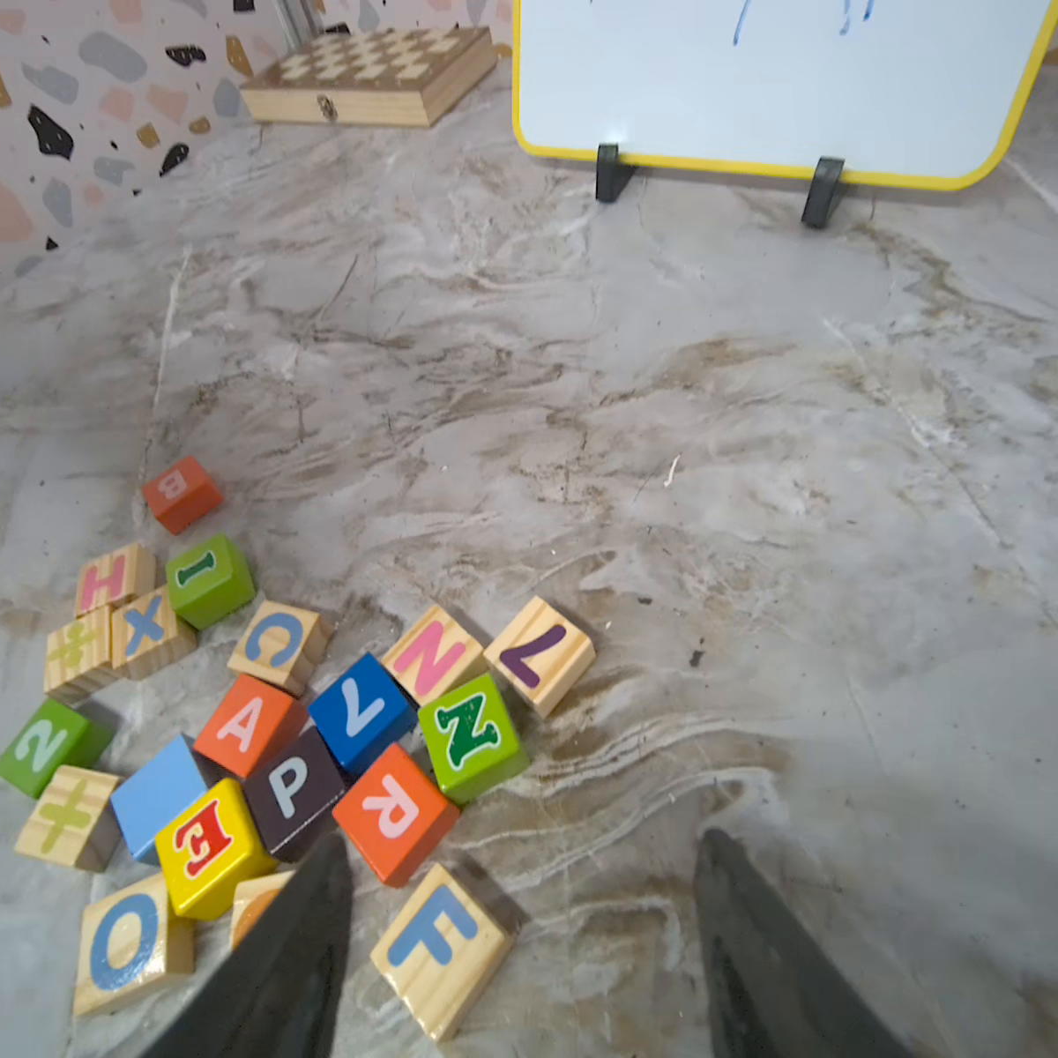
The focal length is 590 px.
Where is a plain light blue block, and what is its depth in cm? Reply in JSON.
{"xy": [151, 799], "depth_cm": 21.4}
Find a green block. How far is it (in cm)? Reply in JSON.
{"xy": [474, 747], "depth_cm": 19.6}
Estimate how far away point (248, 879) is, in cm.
19.7
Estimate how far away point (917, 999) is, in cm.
15.5
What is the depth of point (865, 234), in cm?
33.1
